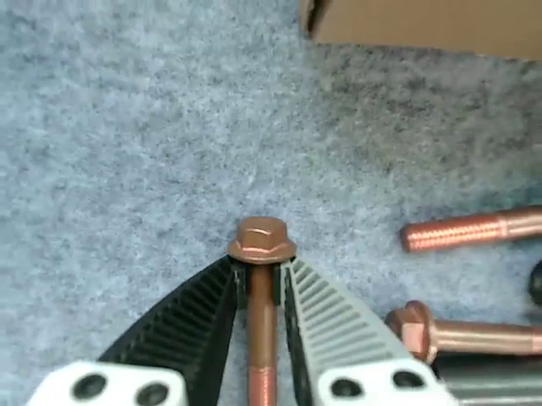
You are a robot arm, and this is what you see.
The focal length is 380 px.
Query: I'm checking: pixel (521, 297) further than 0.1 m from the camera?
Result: Yep
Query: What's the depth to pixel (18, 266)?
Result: 0.121 m
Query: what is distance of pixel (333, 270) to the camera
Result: 0.124 m
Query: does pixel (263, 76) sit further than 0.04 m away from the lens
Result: Yep
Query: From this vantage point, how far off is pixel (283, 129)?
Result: 0.114 m
